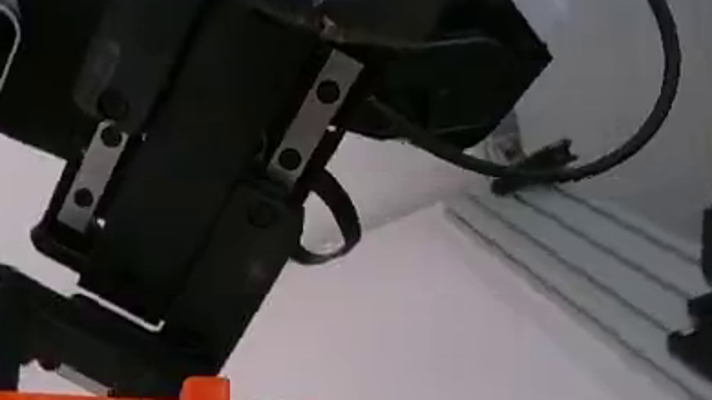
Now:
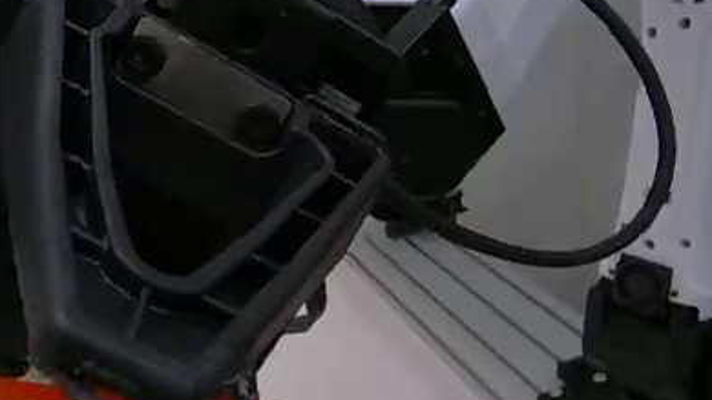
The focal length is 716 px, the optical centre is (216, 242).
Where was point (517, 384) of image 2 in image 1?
[645, 327]
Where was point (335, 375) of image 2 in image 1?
[454, 336]
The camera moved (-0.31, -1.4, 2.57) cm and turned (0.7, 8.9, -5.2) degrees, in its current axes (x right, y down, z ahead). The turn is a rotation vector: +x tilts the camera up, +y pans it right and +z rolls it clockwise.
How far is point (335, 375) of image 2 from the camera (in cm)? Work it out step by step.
Match in image 1: (454, 336)
Lens distortion: small
Corrected for the turn = (454, 336) rotated by (-0.7, -8.9, 5.2) degrees = (327, 357)
Shift in y = 357 - 375 = -18 px
Pixels from centre = 357 - 242 = 115 px
Depth = (focal length * move down - pixels from centre * move ahead) / shift = (716 * (-1.4) - 115 * 2.57) / (-18) = (-1002.4 - 295.55) / (-18) = -1297.95 / (-18) = 72.1 cm
